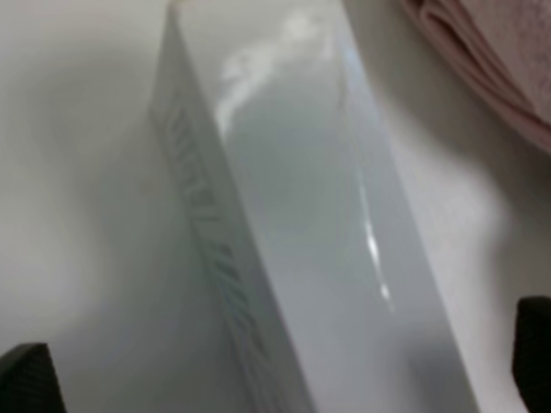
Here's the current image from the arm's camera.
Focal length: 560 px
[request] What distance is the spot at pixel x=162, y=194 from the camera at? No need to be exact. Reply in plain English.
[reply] It's 14 cm away.
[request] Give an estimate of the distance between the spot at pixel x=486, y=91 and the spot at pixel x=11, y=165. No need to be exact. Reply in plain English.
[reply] Around 12 cm.
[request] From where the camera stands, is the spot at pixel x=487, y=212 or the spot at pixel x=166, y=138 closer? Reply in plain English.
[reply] Looks like the spot at pixel x=166, y=138.
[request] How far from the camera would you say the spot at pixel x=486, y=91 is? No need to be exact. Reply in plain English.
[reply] I'd say 15 cm.
